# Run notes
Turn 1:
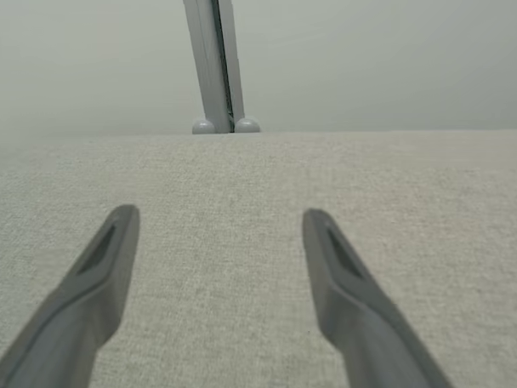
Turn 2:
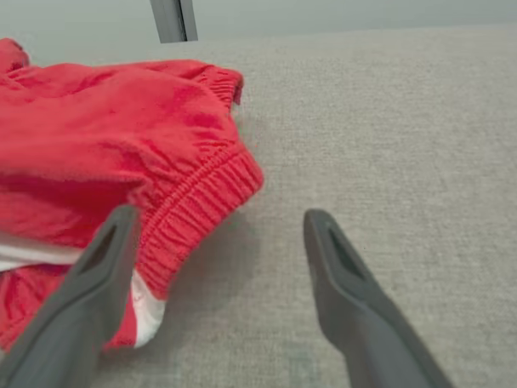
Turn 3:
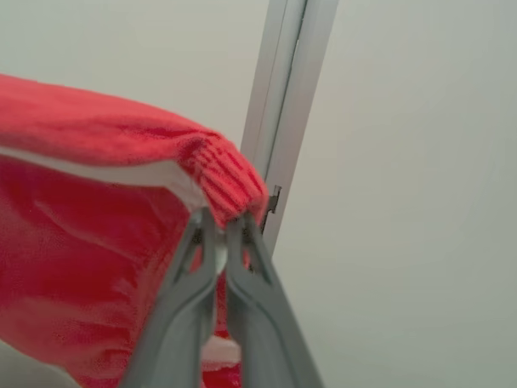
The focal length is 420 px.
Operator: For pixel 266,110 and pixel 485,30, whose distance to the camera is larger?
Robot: pixel 266,110
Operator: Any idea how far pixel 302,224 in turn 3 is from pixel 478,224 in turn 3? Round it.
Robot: approximately 0.16 m
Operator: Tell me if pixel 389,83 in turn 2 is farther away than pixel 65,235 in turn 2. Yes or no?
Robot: yes
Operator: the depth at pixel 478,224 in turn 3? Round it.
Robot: approximately 0.37 m
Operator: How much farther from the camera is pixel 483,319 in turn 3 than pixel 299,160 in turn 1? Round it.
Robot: 0.09 m
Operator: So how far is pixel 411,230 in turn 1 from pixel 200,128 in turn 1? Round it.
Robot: approximately 0.49 m
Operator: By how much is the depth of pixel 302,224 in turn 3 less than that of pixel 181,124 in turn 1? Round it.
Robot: 0.24 m
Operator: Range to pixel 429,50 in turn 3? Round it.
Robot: approximately 0.34 m
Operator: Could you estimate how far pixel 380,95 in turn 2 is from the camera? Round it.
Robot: approximately 0.26 m
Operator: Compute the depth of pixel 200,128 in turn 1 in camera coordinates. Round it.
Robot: approximately 0.67 m
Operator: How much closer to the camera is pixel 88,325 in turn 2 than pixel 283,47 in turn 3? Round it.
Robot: 0.30 m
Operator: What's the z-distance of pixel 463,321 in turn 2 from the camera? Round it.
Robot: approximately 0.14 m
